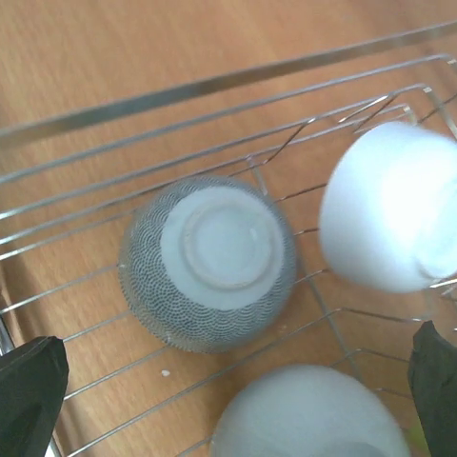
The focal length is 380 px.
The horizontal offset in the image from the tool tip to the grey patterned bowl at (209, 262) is 15 mm left.
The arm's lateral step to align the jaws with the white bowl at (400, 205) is 85 mm right.
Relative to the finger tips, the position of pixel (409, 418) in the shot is lower.
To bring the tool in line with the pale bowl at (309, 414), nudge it right.
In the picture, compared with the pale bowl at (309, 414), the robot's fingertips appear higher.
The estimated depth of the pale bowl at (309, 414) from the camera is 190 mm.
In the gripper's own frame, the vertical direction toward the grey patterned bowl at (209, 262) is down.
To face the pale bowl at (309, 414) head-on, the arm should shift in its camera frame down.
